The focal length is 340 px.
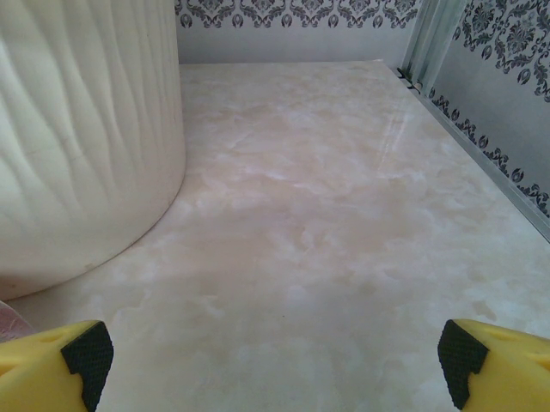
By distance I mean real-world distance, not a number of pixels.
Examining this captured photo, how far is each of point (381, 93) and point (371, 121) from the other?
0.067m

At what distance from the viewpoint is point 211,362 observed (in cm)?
16.7

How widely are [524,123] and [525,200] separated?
81mm

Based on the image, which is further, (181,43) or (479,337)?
(181,43)

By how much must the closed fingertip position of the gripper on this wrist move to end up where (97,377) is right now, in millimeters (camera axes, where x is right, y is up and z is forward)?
(-47, -8, -7)

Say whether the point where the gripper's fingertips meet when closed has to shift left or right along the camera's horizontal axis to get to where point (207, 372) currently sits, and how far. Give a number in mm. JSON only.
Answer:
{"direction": "left", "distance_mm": 34}

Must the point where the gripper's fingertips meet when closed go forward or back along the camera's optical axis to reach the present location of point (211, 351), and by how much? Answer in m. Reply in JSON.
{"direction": "forward", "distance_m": 0.078}

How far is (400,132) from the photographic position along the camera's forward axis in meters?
0.326

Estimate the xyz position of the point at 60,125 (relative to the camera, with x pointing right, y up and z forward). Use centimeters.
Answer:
(-8.8, 3.4, 13.7)

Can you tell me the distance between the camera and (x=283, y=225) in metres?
0.234

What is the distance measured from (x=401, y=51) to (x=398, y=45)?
0.011 metres

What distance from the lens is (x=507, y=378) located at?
0.230 ft

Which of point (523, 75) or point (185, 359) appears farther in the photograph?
point (523, 75)

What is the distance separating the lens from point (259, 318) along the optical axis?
185mm

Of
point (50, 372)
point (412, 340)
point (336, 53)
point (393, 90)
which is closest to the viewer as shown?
point (50, 372)

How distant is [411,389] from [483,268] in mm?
101

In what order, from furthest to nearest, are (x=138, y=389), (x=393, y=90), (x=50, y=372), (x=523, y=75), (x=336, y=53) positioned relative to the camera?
(x=336, y=53), (x=393, y=90), (x=523, y=75), (x=138, y=389), (x=50, y=372)

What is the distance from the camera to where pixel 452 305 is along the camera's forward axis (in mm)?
198

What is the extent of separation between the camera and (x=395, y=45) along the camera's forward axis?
45.5cm

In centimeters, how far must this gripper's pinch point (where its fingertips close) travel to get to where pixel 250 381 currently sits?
8.5

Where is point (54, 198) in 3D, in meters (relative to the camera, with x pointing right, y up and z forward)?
(-0.101, 0.005, 0.154)

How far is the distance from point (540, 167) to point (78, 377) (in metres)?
0.391

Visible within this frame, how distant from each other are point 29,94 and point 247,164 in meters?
0.170

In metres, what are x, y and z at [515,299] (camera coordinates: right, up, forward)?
(0.145, -0.055, 0.202)

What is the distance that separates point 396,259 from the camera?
21.9 centimetres

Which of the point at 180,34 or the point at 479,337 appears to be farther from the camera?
the point at 180,34

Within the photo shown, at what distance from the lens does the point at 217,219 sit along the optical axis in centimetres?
23.4
